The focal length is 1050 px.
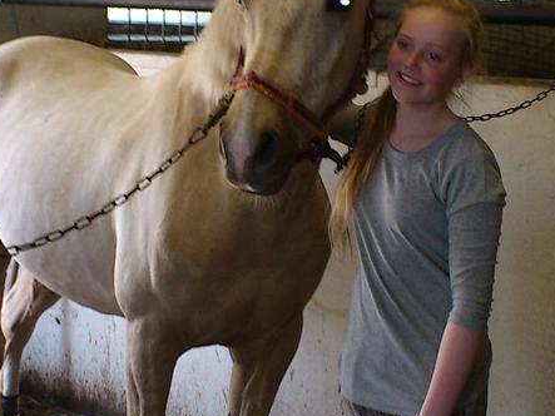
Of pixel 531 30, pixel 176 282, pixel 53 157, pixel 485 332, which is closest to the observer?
pixel 485 332

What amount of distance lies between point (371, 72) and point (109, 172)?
0.91 metres

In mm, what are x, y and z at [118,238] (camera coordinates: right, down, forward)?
(-365, 70, 2394)

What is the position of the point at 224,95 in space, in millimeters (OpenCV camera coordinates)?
(-101, -213, 2004)

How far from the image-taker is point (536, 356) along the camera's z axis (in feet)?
9.11

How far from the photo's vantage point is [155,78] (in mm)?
2580

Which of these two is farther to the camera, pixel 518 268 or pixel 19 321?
pixel 19 321

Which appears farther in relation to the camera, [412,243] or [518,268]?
[518,268]

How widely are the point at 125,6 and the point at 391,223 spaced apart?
211 cm

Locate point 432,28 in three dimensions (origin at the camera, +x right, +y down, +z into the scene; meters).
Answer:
(0.24, -0.28, 1.65)

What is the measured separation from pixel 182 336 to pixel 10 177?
34.0 inches

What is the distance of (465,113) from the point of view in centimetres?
279

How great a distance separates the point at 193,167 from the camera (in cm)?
220

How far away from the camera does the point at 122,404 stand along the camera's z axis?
3.72 metres

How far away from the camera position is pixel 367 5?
191 cm

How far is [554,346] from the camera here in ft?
9.01

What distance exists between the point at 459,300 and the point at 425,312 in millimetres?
133

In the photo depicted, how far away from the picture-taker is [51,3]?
3.86m

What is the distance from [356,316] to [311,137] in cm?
32

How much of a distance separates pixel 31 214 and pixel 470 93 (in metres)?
1.20

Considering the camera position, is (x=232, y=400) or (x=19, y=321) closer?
(x=232, y=400)

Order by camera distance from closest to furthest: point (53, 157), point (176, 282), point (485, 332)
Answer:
point (485, 332) < point (176, 282) < point (53, 157)

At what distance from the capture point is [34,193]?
2.77m
